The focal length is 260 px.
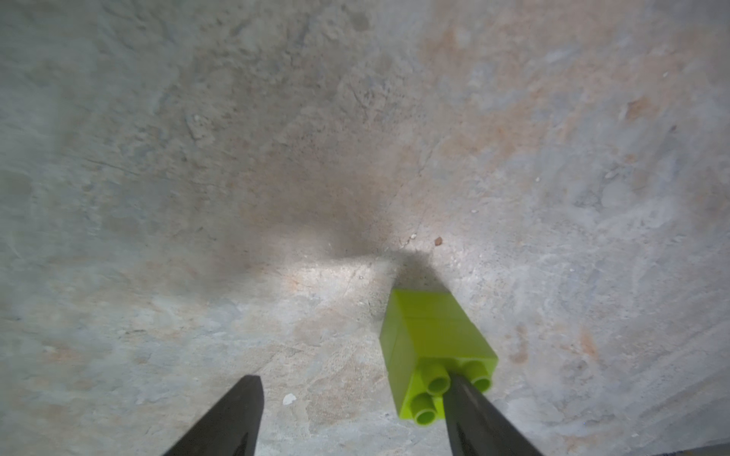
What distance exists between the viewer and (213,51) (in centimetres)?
7.5

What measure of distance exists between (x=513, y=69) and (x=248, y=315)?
135 millimetres

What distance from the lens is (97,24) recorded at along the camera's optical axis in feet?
0.23

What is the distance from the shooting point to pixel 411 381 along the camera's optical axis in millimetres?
89

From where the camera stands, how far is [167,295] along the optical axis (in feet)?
0.35

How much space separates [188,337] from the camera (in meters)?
0.12

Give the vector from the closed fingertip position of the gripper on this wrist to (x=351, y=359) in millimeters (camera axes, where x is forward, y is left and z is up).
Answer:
(38, 2, -8)

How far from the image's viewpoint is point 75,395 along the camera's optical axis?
0.12 meters

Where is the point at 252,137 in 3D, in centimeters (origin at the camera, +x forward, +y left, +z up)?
(8.5, 3.4, 3.2)

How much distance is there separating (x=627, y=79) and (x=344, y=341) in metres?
0.15

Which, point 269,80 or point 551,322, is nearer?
point 269,80

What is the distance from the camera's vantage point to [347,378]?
13.9 cm

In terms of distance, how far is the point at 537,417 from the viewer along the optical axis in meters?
0.17

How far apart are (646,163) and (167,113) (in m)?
0.18

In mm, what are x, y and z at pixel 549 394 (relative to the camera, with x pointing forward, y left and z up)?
(165, -126, -94)

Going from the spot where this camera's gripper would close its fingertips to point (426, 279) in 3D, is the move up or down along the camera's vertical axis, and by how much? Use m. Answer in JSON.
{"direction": "up", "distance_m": 0.033}

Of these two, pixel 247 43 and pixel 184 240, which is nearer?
pixel 247 43

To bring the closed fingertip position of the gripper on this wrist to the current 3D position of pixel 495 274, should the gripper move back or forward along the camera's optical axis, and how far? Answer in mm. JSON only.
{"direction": "forward", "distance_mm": 25}

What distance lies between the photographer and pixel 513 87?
0.09 meters

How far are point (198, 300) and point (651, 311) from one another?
0.770ft

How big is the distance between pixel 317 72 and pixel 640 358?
0.775ft

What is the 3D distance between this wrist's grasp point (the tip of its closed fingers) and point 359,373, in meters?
0.05

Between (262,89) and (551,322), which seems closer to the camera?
(262,89)

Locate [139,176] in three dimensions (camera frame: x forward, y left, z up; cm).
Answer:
(8.7, 7.3, 2.0)

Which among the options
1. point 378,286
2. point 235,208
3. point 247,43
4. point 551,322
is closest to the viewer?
point 247,43

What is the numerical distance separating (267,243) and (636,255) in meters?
0.17

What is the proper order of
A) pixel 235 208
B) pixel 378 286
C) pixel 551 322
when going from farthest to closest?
pixel 551 322
pixel 378 286
pixel 235 208
